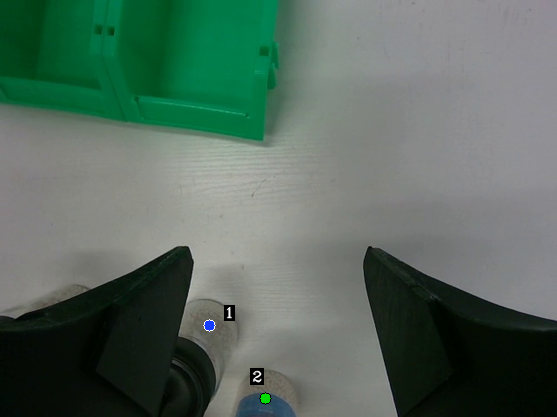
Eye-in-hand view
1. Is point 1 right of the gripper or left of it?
Left
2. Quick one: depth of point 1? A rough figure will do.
Around 28 cm
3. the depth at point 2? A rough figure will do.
Around 28 cm
